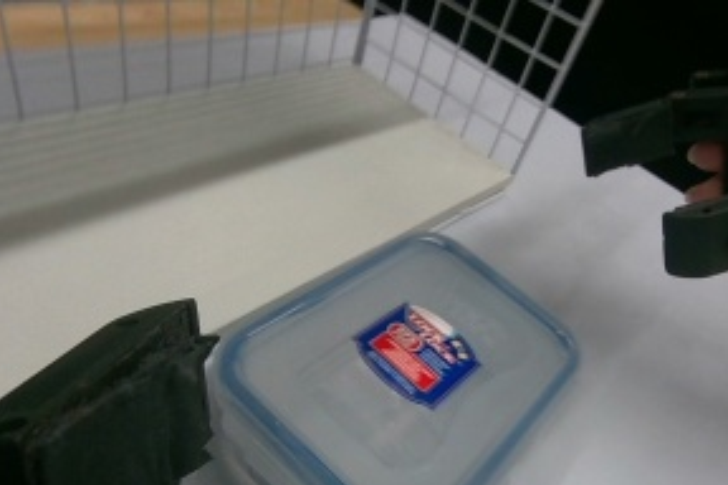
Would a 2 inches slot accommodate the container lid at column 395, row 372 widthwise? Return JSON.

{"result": false}

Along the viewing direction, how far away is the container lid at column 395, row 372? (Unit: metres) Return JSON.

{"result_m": 0.178}

